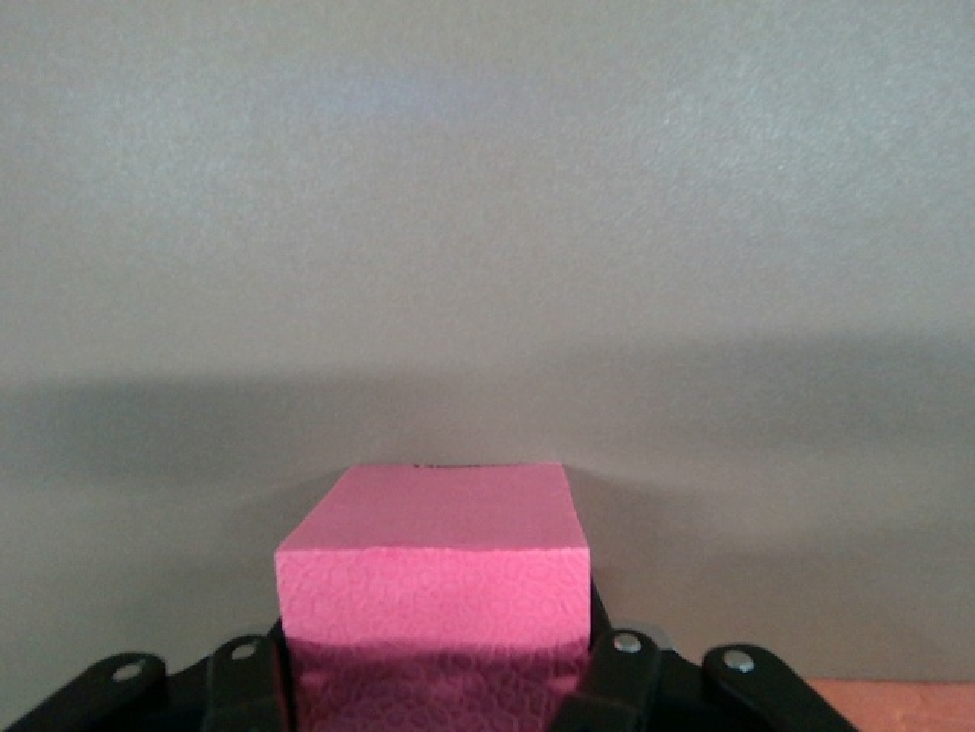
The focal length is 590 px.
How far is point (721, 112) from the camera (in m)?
0.15
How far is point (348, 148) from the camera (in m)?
0.16
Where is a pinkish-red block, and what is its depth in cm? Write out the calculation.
Position in the image: (434, 583)
Opposite edges: (279, 597), (588, 597)
Size in pixels = 588 - 279 = 309 px
True size ≈ 6.1 cm
Distance from the camera = focal length × true size / size in pixels = 590 × 6.1 / 309 = 11.6 cm
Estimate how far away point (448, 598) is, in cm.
11.3
